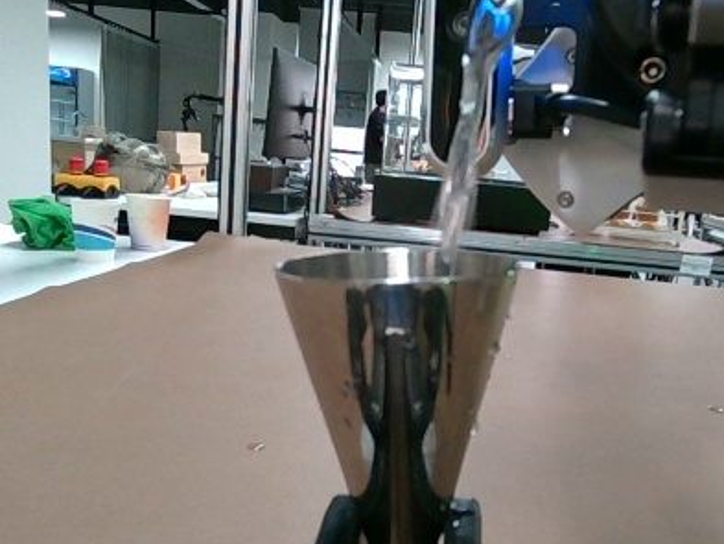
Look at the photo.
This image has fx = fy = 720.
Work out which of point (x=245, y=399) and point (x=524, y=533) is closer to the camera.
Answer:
point (x=524, y=533)
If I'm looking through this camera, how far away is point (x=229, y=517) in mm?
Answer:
357
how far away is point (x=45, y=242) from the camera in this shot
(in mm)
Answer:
1147
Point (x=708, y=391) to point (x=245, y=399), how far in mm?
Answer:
402
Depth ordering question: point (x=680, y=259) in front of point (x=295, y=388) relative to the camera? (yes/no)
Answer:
No.
